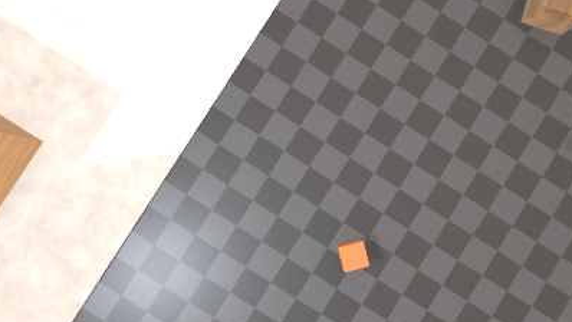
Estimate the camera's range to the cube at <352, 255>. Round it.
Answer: 38 centimeters
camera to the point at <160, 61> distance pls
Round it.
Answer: 137 centimeters
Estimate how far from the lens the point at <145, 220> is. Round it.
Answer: 41 centimeters
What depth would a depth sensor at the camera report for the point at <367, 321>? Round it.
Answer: 39 centimeters
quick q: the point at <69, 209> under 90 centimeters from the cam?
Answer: no
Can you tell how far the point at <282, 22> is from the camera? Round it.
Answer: 42 centimeters
